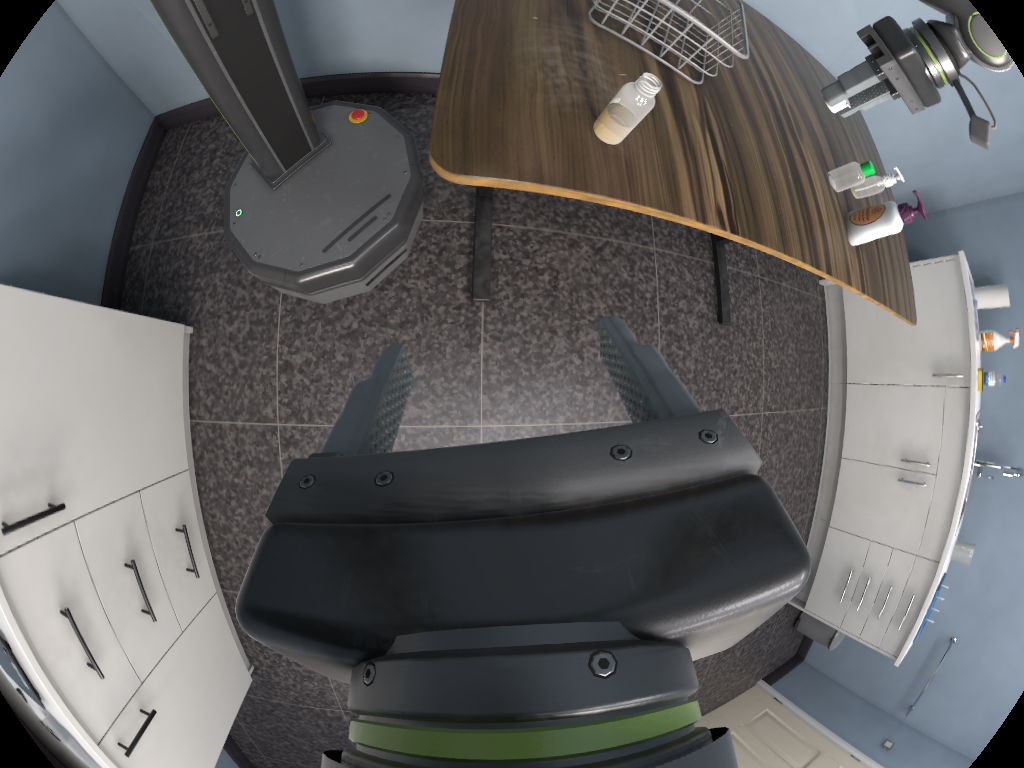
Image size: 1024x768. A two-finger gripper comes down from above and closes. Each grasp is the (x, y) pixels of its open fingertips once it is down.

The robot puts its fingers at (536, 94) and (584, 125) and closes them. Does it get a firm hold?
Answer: No

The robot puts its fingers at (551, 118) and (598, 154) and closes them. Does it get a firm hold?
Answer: No

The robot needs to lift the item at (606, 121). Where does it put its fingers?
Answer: [[587, 112], [632, 146]]

